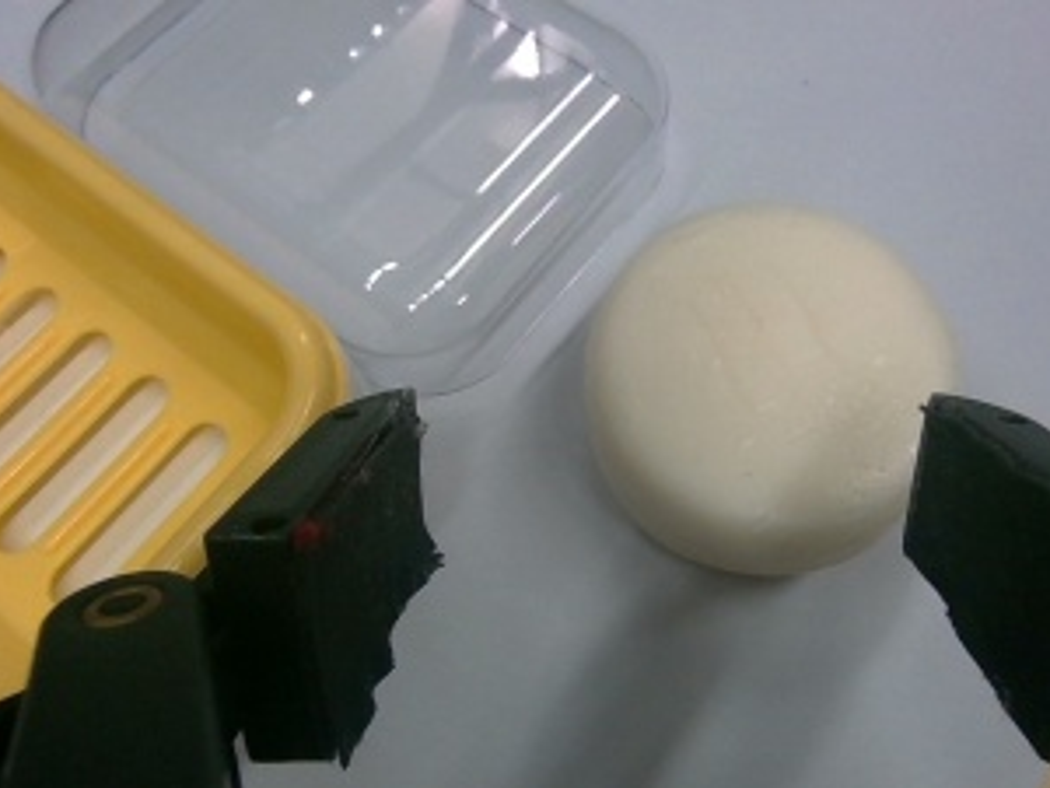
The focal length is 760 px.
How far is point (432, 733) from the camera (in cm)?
14.4
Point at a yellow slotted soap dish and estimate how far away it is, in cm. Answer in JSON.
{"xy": [22, 404], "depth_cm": 15.6}
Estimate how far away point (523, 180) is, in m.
0.183
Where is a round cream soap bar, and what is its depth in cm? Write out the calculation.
Position in the image: (771, 386)
Opposite edges: (690, 557), (830, 217)
Size in pixels = sqrt((830 - 690)^2 + (557 - 217)^2) = 368 px
Actual size: about 6.5 cm
Distance from the camera = focal length * actual size / size in pixels = 760 * 6.5 / 368 = 13.4 cm
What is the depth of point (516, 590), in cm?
15.2
